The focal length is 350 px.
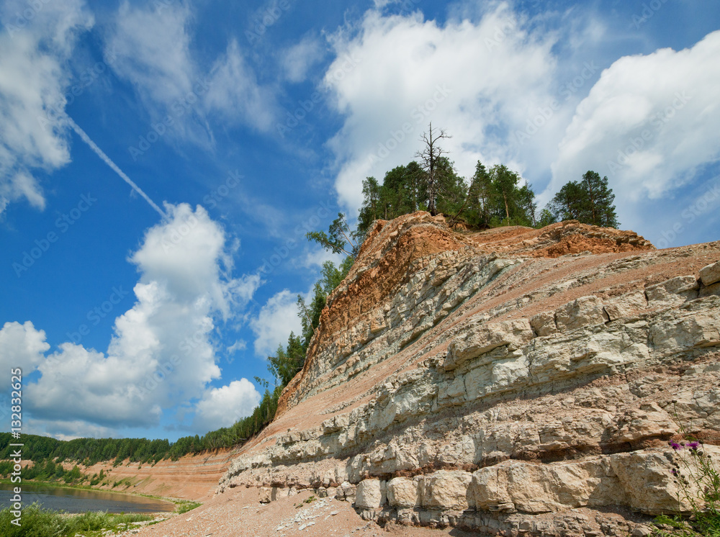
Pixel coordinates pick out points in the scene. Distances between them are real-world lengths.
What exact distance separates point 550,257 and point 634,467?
14064mm

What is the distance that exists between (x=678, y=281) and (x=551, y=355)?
2.69m

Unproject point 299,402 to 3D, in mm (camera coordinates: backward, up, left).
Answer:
(-27125, -10301, 4692)

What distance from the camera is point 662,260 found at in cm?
904

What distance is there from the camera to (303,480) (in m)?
12.4

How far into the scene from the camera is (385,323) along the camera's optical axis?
72.3 feet

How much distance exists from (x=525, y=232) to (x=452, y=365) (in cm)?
1802

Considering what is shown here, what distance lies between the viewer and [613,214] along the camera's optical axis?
33406mm

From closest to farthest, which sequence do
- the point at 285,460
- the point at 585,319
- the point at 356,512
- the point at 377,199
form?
the point at 585,319
the point at 356,512
the point at 285,460
the point at 377,199

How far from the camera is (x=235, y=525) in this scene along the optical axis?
39.0 ft

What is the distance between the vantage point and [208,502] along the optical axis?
17906 millimetres

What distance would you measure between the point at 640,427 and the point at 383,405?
6733 mm

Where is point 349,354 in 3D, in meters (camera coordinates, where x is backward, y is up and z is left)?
(-23.62, -5.78, 0.70)

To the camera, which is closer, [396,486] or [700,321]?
[700,321]

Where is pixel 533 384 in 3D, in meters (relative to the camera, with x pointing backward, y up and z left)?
(-7.23, -2.39, -3.57)

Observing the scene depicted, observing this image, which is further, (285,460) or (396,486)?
(285,460)

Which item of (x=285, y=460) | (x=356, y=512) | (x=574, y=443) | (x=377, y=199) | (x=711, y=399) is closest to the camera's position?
(x=711, y=399)

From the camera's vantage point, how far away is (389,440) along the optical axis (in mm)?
9820

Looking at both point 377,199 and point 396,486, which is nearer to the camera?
point 396,486

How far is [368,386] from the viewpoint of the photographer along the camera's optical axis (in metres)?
15.8

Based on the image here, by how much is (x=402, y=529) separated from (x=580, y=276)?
8.53 metres

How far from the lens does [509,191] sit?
35844 millimetres

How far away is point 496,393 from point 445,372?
5.46 feet
